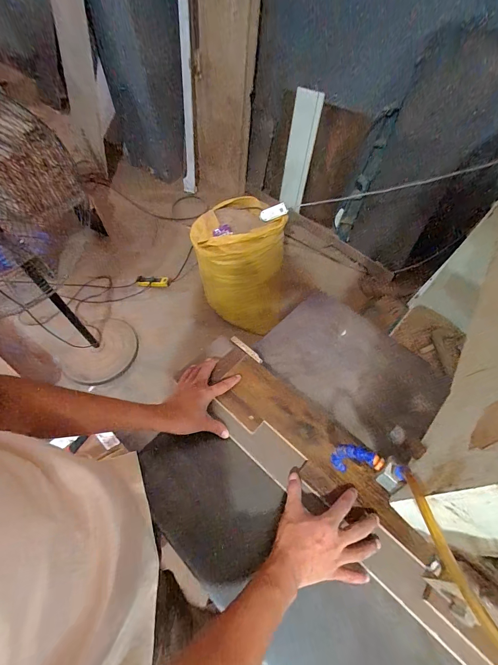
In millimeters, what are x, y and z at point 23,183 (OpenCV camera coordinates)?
(-1180, -779, 1594)

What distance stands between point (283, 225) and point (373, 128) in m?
0.77

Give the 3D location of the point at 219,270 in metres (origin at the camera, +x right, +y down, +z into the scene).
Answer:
(-0.136, -0.289, 1.416)

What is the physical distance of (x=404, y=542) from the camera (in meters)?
0.45

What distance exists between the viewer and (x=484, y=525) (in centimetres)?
23.8

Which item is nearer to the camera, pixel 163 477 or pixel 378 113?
pixel 163 477

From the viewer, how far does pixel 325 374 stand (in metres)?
0.65

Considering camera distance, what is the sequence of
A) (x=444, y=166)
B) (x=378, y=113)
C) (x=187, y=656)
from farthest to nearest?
(x=378, y=113) → (x=444, y=166) → (x=187, y=656)

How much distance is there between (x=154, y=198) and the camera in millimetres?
2207

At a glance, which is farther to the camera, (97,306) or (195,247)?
(97,306)

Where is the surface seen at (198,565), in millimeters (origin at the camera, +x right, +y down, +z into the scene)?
(-78, 360, 470)

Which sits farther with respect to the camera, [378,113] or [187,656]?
[378,113]

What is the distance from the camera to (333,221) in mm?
2081

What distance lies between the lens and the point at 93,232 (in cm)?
190.5

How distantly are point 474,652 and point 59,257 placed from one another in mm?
2123

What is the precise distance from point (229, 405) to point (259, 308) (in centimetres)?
111.7

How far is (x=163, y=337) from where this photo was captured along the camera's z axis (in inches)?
76.51

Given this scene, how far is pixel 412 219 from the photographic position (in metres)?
1.77

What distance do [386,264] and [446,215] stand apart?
468 mm

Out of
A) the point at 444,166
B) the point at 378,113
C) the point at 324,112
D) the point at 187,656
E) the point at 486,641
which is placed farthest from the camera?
the point at 324,112

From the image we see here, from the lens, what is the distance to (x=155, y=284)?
1.89 meters

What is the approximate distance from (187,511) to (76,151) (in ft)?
8.01

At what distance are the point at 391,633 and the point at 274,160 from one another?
2.21m
